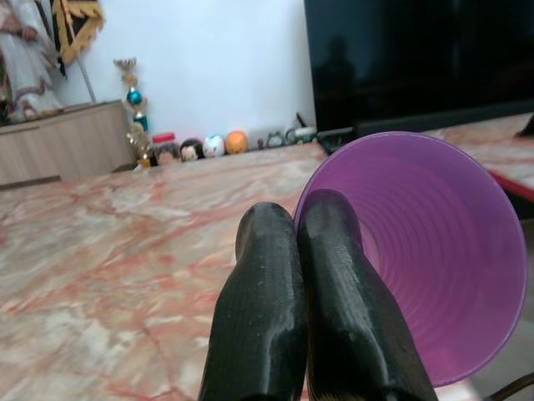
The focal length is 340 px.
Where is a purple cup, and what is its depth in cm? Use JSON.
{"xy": [444, 240], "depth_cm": 12.7}
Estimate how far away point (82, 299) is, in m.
0.384
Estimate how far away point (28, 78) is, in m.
1.245
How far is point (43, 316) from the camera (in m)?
0.366
